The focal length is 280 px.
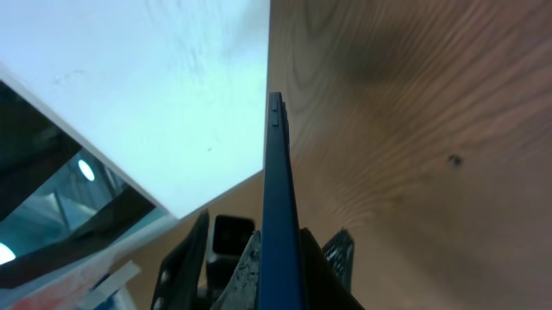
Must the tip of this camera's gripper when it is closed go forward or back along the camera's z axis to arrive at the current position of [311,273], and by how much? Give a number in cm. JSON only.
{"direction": "back", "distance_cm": 3.0}

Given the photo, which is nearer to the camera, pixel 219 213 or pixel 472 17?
pixel 472 17

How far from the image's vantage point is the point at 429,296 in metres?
0.48

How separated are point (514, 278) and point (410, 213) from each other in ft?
0.42

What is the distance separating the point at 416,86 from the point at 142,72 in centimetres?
36.4

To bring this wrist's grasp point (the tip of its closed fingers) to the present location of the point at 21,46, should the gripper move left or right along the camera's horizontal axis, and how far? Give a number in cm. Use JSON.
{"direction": "left", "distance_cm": 27.1}

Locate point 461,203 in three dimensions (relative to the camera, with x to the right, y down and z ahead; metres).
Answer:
(0.213, 0.057, 0.314)

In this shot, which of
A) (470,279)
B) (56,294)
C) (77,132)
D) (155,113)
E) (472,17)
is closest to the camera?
(472,17)

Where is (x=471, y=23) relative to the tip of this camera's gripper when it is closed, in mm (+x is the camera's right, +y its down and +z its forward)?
(154, -136, 121)

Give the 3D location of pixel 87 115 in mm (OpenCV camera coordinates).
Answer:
(-279, -57, 416)

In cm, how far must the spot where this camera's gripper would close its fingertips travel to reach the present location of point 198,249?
8.1

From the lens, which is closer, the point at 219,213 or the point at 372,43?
the point at 372,43

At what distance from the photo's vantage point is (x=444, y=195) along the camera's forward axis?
1.083ft

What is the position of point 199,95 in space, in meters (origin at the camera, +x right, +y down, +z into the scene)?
(-0.137, -0.109, 0.521)

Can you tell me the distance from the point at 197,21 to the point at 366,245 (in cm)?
53.1

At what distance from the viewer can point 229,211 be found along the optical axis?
3.300 feet

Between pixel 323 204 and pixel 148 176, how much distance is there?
422 millimetres

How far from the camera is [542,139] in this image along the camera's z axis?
21.4cm

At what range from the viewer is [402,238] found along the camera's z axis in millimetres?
457

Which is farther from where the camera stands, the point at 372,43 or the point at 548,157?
the point at 372,43

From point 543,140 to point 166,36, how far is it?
1.390 feet

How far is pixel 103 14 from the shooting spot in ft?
1.03

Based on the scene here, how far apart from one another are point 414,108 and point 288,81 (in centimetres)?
26.7

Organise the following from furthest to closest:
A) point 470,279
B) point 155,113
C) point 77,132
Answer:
point 155,113 > point 77,132 > point 470,279

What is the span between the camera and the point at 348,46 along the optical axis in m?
0.34

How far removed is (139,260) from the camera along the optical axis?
84.6 centimetres

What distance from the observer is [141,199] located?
2.733 ft
